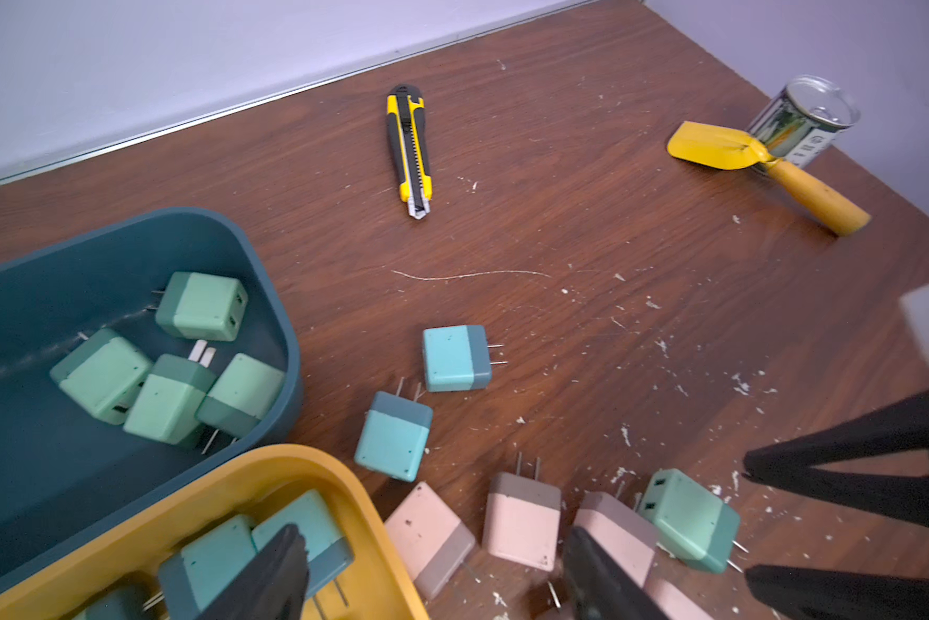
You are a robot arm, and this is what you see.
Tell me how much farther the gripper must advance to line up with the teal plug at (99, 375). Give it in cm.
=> 12.3
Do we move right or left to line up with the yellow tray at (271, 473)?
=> left
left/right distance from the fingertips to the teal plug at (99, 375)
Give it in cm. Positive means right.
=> -20.5
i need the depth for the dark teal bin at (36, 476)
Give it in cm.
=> 22.0
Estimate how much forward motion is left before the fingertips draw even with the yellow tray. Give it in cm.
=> 7.7
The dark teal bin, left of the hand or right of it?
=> left
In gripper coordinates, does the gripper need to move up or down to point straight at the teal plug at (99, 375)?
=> down
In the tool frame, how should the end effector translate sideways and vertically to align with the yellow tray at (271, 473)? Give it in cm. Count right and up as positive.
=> -8.5, -6.4
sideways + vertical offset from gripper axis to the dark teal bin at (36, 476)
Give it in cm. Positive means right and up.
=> -24.4, -8.6
